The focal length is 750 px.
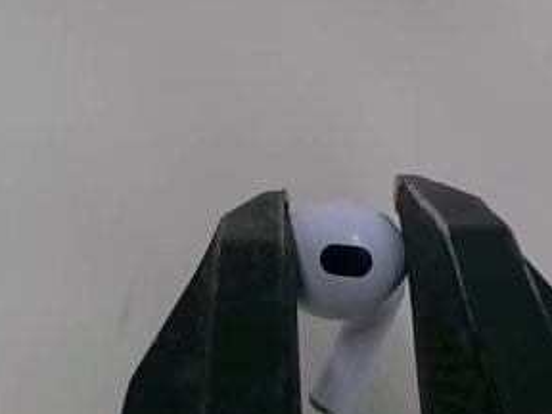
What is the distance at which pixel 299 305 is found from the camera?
0.305 ft

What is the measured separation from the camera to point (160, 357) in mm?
72

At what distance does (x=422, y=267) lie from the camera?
0.276ft

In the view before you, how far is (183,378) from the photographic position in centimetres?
6.9

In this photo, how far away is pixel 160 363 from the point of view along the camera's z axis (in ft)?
0.23
